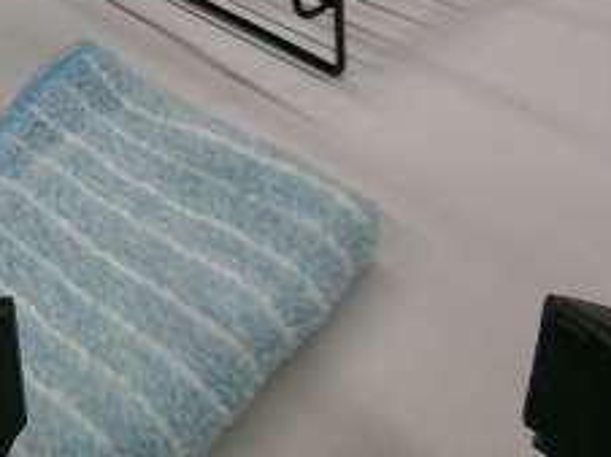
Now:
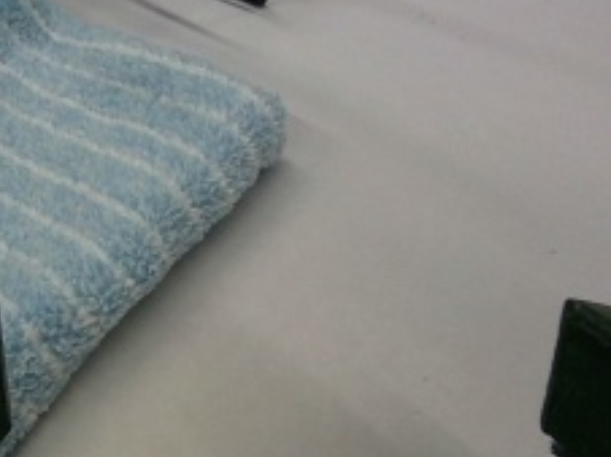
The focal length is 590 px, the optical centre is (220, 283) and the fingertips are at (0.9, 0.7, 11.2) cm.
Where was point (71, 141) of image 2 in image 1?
[153, 236]
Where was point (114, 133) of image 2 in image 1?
[199, 231]
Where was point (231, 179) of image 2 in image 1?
[326, 295]
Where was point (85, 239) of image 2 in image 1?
[175, 359]
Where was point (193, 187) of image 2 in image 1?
[288, 305]
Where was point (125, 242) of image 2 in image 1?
[219, 366]
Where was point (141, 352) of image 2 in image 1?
out of view
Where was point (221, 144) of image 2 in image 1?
[317, 258]
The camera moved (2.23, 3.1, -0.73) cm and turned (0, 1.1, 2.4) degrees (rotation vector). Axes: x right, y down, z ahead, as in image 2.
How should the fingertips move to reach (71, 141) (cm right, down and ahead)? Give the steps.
Same point in image 1: (153, 236)
Lens distortion: small
Without the rotation = (153, 236) rotated by (0, -1.1, -2.4) degrees = (140, 239)
Shift in y = 239 - 141 = 98 px
Pixels from centre = 239 - 283 = -44 px
Depth = (focal length * move down - pixels from centre * move ahead) / shift = (590 * 3.1 - (-44) * (-0.73)) / 98 = (1829 - 32.12) / 98 = 1796.88 / 98 = 18.3 cm
Right of the camera = (x - centre x) * depth / focal length = (71 - 220) * 18.3 / 590 = -4.6 cm
Down from the camera = (y - centre y) * depth / focal length = (141 - 283) * 18.3 / 590 = -4.4 cm
From the fingertips = (right, down, depth) - fingertips = (-4.6, -4.4, 18.3) - (0.9, 0.7, 11.2) = (-5.5, -5.1, 7.1) cm
Is that point where the fingertips would close? no
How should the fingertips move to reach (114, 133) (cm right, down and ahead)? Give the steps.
Same point in image 1: (199, 231)
Lens distortion: small
Without the rotation = (199, 231) rotated by (0, -1.1, -2.4) degrees = (185, 232)
Shift in y = 232 - 133 = 99 px
Pixels from centre = 232 - 283 = -51 px
Depth = (focal length * move down - pixels from centre * move ahead) / shift = (590 * 3.1 - (-51) * (-0.73)) / 99 = (1829 - 37.23) / 99 = 1791.77 / 99 = 18.1 cm
Right of the camera = (x - centre x) * depth / focal length = (114 - 220) * 18.1 / 590 = -3.3 cm
Down from the camera = (y - centre y) * depth / focal length = (133 - 283) * 18.1 / 590 = -4.6 cm
From the fingertips = (right, down, depth) - fingertips = (-3.3, -4.6, 18.1) - (0.9, 0.7, 11.2) = (-4.2, -5.3, 6.9) cm
Is that point where the fingertips would close? no
